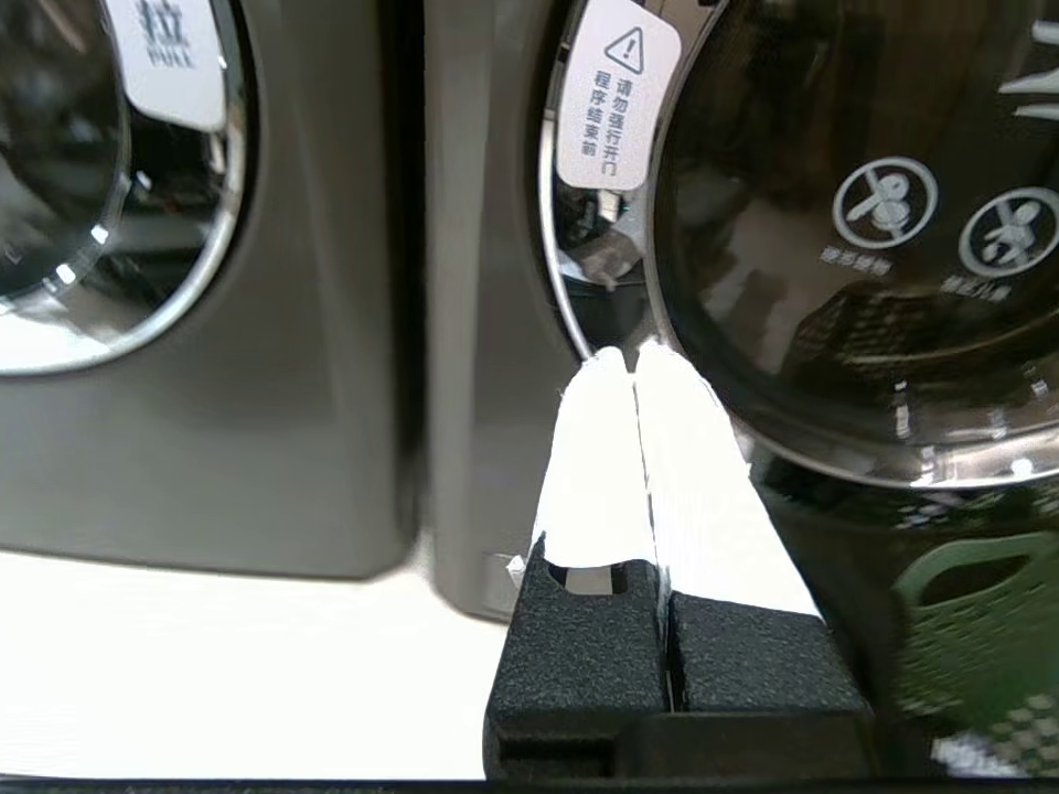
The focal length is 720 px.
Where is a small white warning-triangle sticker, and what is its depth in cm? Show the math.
Pixel: (619, 94)
Opposite edges: (563, 82), (659, 110)
Size in the image = √((659 - 563)² + (110 - 82)²) = 100 px
Actual size ≈ 5.1 cm
Depth = focal length · actual size / size in the image = 720 · 5.1 / 100 = 36.7 cm
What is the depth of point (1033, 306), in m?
0.436
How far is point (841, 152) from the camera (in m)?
0.381
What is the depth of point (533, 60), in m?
0.363
